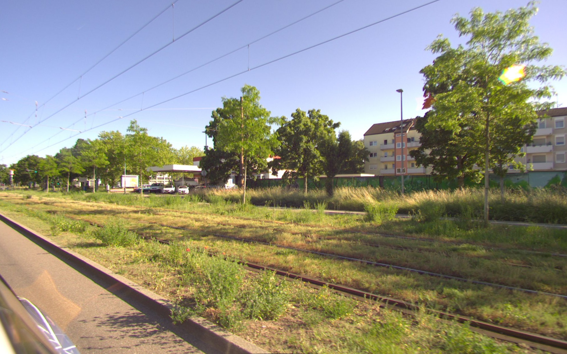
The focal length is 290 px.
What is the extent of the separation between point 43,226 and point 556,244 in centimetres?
1519

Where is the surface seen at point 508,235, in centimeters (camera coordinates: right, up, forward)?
(603, -152, 772)

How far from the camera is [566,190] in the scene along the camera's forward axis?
67.1 feet

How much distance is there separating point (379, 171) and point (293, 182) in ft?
145

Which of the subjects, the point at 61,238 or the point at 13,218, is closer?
the point at 61,238

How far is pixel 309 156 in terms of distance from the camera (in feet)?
104

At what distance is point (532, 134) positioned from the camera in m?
13.5

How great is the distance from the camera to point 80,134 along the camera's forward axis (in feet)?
77.6

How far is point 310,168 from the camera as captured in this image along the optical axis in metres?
30.2

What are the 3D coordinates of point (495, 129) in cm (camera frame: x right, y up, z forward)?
(1123, 232, 1527)

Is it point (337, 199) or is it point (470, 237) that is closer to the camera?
point (470, 237)

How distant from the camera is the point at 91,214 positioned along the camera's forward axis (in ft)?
52.5

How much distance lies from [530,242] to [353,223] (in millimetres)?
5146

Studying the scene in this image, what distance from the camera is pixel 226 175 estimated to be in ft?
123

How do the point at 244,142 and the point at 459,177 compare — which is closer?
the point at 244,142

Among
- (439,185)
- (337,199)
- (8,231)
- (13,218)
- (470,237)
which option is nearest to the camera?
(470,237)

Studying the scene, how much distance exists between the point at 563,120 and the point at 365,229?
198 ft

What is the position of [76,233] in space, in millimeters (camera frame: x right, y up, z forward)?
(-6078, -1667, 8851)

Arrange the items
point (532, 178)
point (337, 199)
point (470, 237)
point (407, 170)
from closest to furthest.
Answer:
point (470, 237) → point (337, 199) → point (532, 178) → point (407, 170)

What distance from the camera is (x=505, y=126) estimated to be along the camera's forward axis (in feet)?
46.1

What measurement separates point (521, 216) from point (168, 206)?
18.5 metres

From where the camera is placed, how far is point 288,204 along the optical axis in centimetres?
2182

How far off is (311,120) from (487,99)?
81.7 feet
